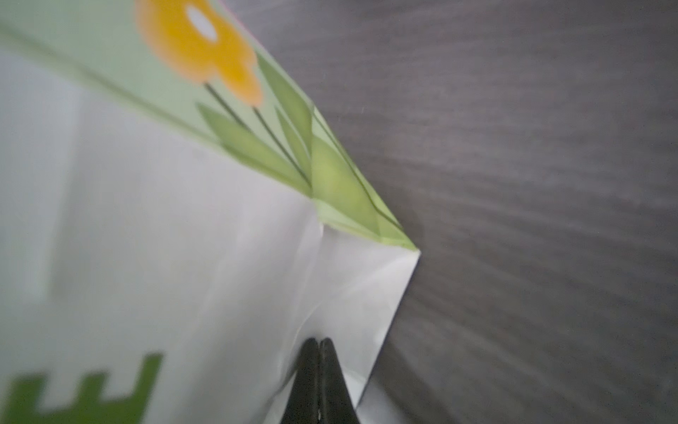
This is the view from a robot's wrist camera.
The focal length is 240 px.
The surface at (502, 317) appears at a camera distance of 0.079 meters.
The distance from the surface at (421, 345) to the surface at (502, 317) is 0.029 meters.
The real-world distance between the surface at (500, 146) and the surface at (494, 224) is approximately 0.028 meters.
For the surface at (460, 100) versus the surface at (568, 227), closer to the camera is the surface at (568, 227).
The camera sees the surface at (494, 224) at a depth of 0.086 meters.
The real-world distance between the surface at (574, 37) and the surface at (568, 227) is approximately 0.064 meters.
